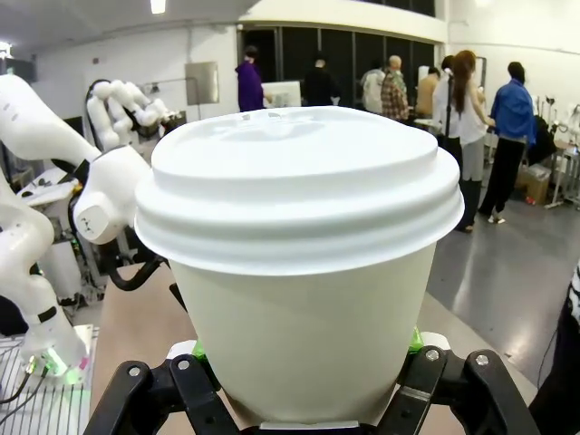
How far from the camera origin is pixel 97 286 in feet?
6.880

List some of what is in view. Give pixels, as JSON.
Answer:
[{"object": "cup", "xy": [299, 272]}]

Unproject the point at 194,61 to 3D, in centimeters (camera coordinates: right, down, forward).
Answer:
(-178.7, -304.2, 545.3)

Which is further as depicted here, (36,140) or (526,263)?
(526,263)

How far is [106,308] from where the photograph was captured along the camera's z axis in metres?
0.718

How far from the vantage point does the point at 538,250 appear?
249.2 cm

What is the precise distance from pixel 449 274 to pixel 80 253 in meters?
2.869

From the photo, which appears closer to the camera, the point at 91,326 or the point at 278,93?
the point at 91,326

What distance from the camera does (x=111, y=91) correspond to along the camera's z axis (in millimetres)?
1736

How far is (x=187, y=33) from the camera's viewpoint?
5199 mm

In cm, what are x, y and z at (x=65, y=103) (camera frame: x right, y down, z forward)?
(-410.9, -220.7, 474.8)

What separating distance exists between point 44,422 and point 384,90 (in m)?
4.858

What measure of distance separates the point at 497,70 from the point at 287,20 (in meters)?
4.120

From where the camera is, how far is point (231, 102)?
6004mm

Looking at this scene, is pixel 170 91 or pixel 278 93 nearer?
pixel 278 93

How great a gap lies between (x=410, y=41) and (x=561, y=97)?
12.929 feet

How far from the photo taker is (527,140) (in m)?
2.512

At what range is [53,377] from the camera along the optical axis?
2.076 ft
